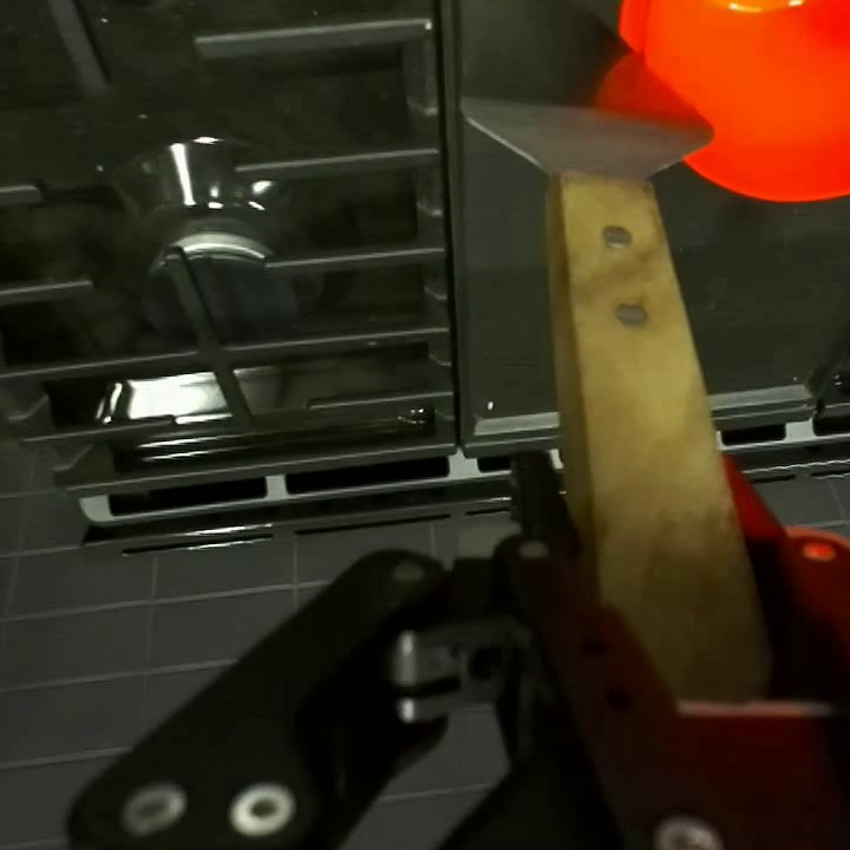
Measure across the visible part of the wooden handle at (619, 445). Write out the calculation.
Actual span ≈ 2.8 cm
Edge pixels: (563, 459), (713, 423)
Span in the image = √((713 − 563)² + (459 − 423)²) = 154 px
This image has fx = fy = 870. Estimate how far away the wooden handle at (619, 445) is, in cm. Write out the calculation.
Depth = focal length × actual span ÷ span in the image = 870 × 2.8 ÷ 154 = 15.8 cm
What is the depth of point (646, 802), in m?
0.072
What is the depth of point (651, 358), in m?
0.171
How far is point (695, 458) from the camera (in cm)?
15.3
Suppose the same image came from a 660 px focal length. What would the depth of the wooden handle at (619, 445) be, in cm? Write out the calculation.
Depth = focal length × actual span ÷ span in the image = 660 × 2.8 ÷ 154 = 12.0 cm
